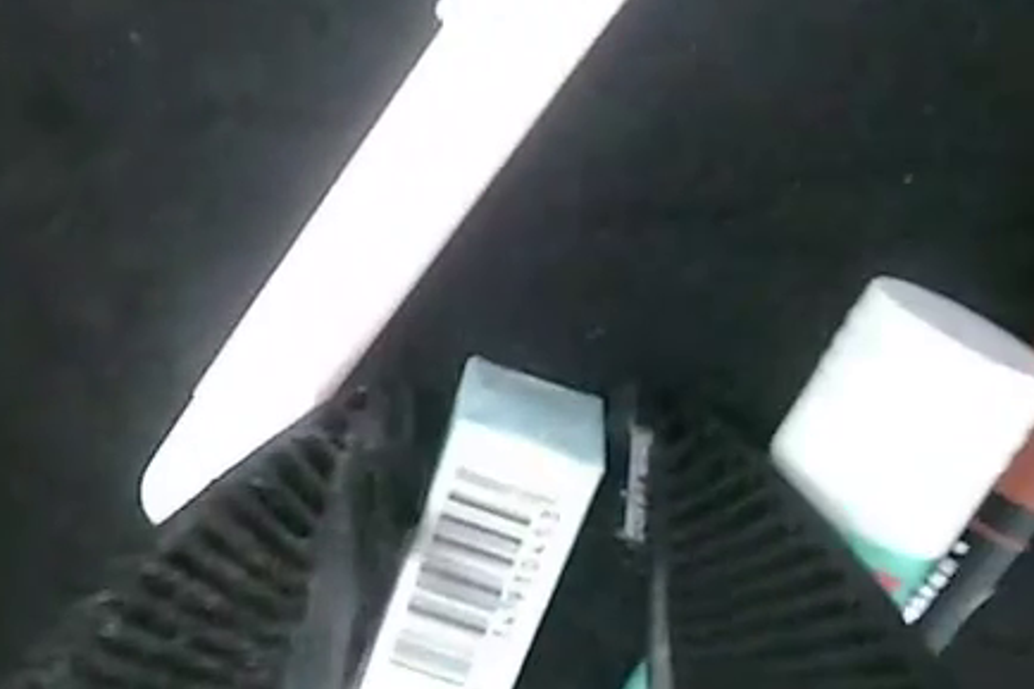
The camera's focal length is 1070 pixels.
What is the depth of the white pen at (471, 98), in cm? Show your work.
Actual size ≈ 1.3 cm
Endpoints: (420, 60), (523, 137)
Size in pixels = sqrt((523 - 420)^2 + (137 - 60)^2) = 129 px
Depth = focal length * actual size / size in pixels = 1070 * 1.3 / 129 = 10.8 cm
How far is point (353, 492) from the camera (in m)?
0.114
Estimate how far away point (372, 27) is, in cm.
10.5
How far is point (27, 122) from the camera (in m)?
0.110
